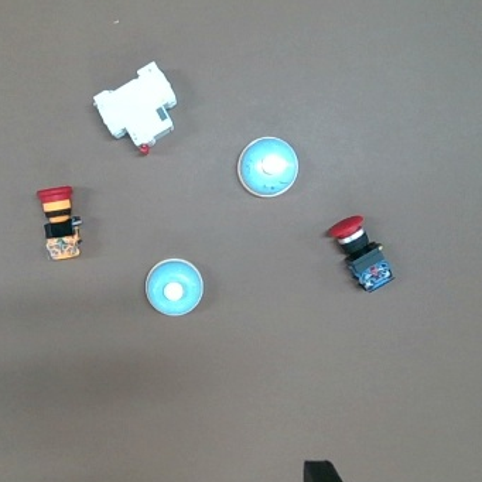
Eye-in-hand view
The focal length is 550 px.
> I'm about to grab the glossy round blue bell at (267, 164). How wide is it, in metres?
0.062 m
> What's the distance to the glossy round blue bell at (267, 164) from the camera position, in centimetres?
56.0 cm
